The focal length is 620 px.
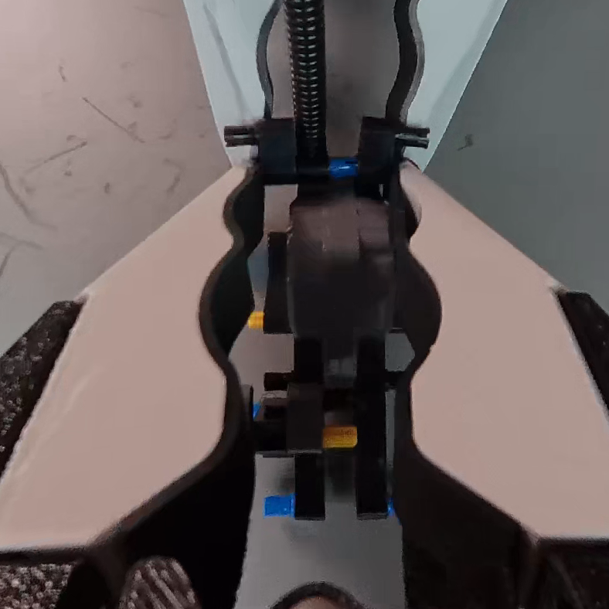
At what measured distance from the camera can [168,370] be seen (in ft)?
0.279

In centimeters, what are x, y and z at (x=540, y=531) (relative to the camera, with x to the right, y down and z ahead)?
(2.5, 2.3, 6.5)

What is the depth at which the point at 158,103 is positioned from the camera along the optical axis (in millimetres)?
201

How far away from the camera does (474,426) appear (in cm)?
7.6

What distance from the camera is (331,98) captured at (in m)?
0.199

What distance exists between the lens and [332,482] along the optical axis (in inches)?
6.80

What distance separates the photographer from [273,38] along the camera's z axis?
0.666 ft

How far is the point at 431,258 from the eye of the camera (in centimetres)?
10.2

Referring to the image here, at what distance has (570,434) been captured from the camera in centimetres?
7.4

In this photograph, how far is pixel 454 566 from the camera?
0.078 m
